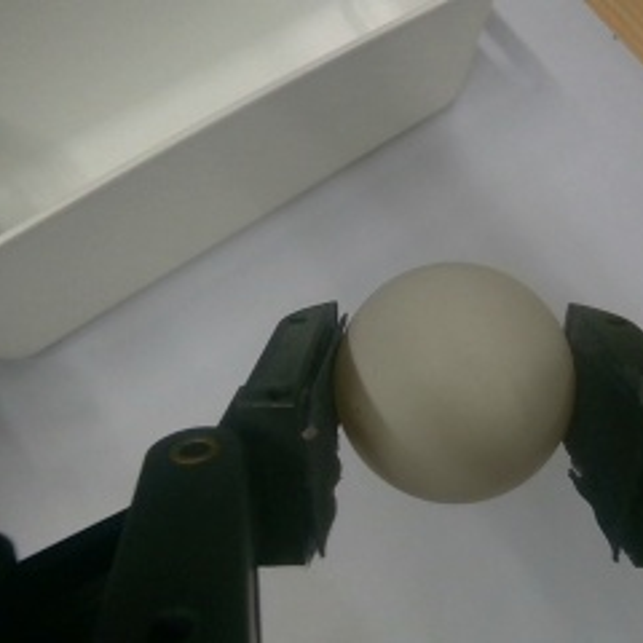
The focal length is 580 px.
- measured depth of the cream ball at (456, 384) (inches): 3.4
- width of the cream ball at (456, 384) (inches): 1.5
